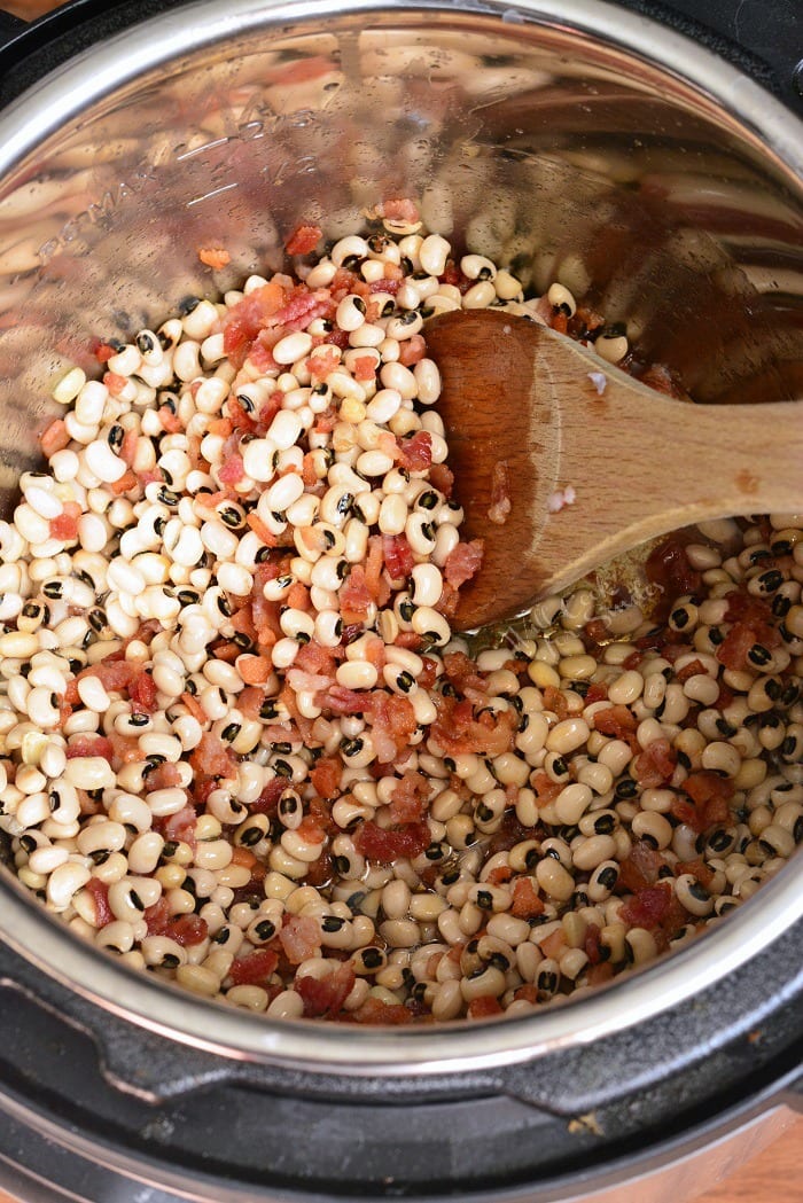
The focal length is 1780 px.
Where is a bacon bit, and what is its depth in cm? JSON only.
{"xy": [671, 572], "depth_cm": 46.8}
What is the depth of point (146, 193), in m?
0.440
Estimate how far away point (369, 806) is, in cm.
44.7
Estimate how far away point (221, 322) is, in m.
0.471
